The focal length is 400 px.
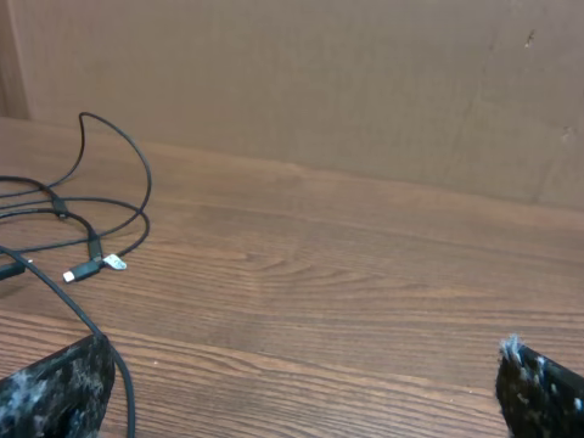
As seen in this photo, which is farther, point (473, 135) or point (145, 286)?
point (473, 135)

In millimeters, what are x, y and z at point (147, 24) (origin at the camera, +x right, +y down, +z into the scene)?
(-201, -271, 560)

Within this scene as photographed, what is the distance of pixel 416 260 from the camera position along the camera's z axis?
0.426 m

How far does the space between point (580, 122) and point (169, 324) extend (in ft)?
1.944

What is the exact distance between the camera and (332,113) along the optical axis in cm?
57.9

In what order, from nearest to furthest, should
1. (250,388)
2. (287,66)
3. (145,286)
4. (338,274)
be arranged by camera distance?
(250,388)
(145,286)
(338,274)
(287,66)

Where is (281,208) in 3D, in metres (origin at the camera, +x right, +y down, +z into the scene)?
(-0.012, -0.013, 0.493)

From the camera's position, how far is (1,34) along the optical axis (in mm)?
602

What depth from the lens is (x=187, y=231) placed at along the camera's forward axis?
43.1cm

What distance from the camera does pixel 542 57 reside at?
505 millimetres

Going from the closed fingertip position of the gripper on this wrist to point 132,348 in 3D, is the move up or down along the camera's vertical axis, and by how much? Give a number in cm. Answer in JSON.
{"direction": "down", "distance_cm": 6.1}

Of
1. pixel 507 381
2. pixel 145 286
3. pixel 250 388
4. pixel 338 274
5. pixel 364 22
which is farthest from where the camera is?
pixel 364 22

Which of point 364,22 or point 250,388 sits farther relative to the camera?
point 364,22

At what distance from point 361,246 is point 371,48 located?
0.914 feet

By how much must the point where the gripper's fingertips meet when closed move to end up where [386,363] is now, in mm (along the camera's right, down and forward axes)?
(70, 79, 209)

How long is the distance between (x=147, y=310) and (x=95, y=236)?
0.122 meters

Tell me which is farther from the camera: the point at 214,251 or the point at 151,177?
the point at 151,177

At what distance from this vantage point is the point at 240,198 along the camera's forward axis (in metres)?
0.504

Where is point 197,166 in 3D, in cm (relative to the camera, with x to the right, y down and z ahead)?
(-13.5, -7.6, 57.8)

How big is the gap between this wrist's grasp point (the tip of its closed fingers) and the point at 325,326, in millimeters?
244

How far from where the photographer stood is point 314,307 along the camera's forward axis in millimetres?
350

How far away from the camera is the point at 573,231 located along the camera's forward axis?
20.71 inches

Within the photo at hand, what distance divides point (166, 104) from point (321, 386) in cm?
48.9

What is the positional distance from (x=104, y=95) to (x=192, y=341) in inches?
18.61

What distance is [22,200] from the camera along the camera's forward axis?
45.2cm

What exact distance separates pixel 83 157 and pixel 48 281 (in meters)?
0.298

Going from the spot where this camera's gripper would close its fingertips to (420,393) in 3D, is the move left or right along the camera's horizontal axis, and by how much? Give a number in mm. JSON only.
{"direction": "right", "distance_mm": 90}
